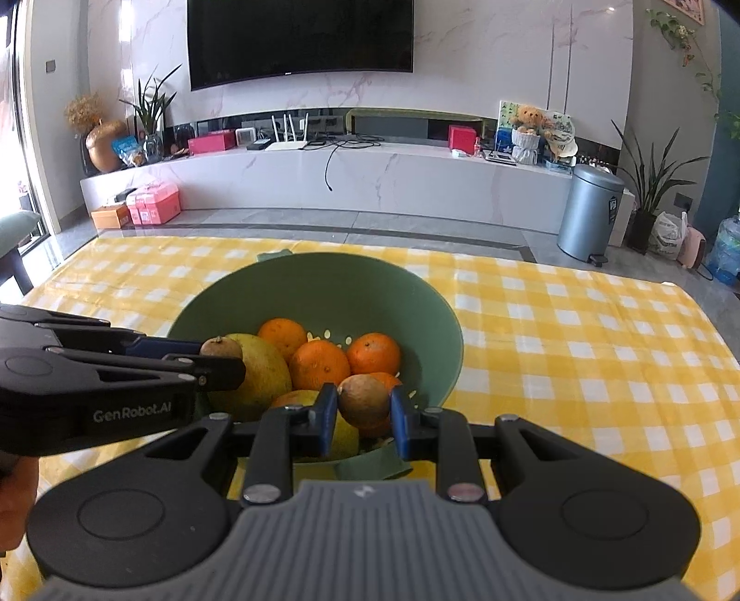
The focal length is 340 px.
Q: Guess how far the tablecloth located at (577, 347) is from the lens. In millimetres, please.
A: Approximately 312 millimetres
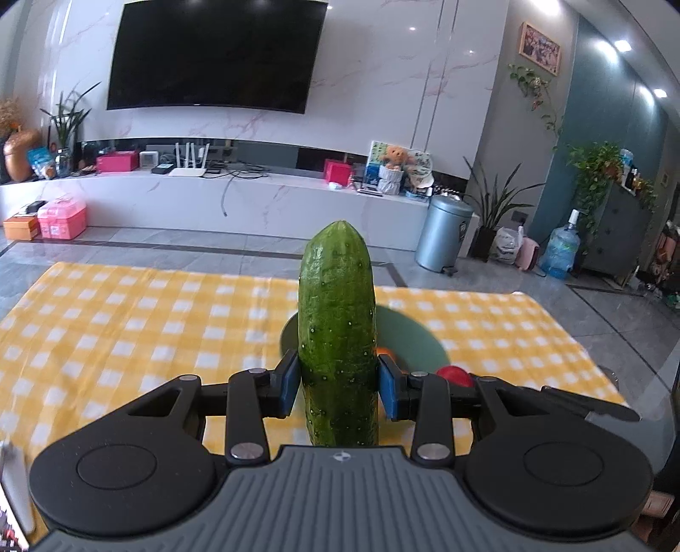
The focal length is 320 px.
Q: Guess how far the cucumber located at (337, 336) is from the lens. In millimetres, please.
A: Approximately 120 millimetres
